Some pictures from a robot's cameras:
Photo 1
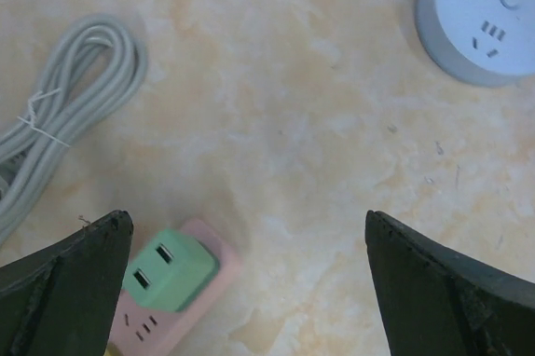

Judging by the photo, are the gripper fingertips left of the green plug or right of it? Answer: Right.
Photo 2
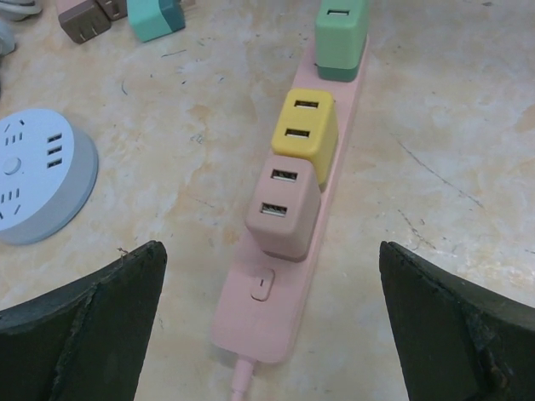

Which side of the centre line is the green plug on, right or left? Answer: Left.
